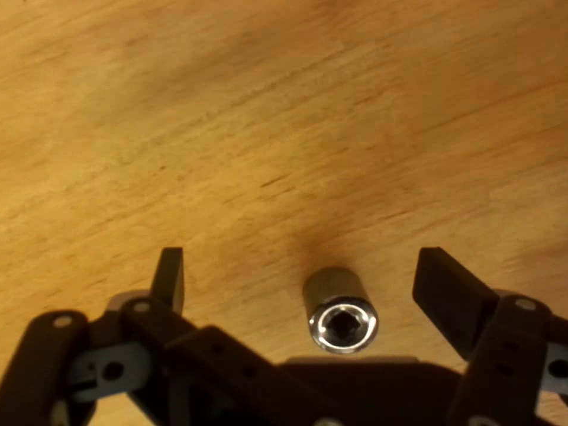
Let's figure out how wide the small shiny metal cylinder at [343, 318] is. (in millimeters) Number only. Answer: 26
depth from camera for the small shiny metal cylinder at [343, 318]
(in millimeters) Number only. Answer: 174
